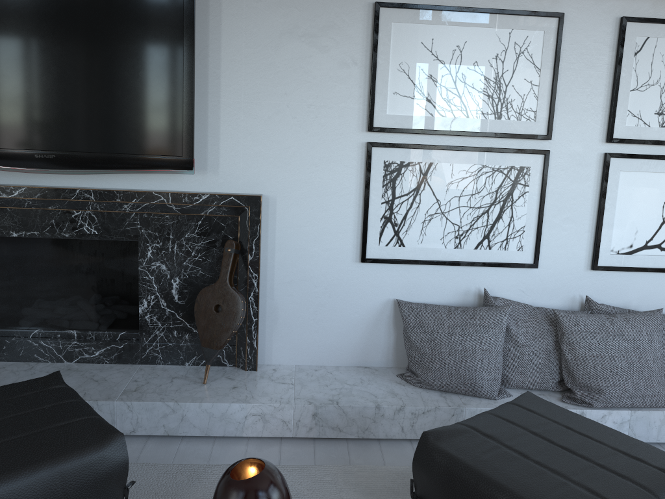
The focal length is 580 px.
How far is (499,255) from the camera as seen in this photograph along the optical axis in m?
2.54

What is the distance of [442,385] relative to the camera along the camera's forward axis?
7.74 feet

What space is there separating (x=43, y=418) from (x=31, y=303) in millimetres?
1057

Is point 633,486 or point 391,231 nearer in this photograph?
point 633,486

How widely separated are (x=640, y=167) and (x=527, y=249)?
1.97 feet

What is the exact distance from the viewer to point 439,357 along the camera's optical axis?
2.37 meters

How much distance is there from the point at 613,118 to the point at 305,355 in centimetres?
169

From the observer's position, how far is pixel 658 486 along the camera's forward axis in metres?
1.40

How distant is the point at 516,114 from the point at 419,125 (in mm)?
419

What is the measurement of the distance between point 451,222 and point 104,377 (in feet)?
5.25

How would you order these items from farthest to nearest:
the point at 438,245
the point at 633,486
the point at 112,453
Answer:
the point at 438,245 → the point at 112,453 → the point at 633,486

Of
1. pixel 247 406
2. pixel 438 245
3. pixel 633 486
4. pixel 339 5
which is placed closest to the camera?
pixel 633 486

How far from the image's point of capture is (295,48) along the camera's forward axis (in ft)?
7.78

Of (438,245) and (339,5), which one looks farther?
(438,245)

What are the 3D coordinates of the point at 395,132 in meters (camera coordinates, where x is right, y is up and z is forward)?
(0.27, 0.40, 2.44)

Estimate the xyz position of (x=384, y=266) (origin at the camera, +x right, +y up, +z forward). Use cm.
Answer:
(23, -17, 254)

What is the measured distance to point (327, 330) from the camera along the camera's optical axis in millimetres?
2571

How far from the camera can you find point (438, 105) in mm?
2421

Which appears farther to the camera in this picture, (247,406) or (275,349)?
(275,349)

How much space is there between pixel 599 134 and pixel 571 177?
22 centimetres

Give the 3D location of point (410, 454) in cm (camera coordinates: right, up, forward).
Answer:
(29, -86, 218)

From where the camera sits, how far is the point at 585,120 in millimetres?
2483

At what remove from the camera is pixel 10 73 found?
222 centimetres
